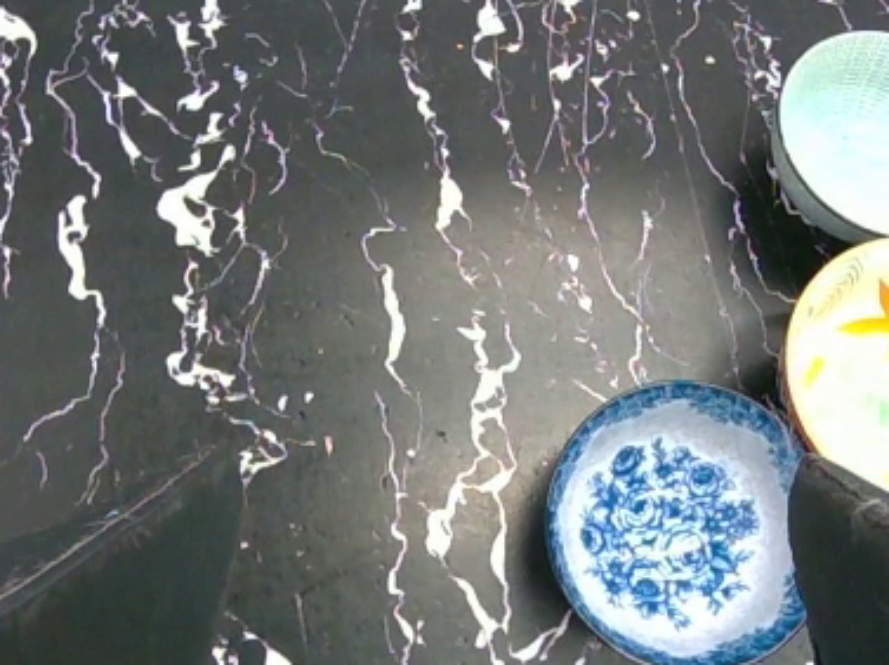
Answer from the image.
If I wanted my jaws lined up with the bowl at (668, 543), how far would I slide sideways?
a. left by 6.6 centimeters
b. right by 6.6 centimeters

b. right by 6.6 centimeters

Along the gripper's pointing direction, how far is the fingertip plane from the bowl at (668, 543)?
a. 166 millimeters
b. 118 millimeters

b. 118 millimeters

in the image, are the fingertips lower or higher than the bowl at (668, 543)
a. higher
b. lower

a. higher

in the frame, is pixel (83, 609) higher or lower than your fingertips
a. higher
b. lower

b. lower

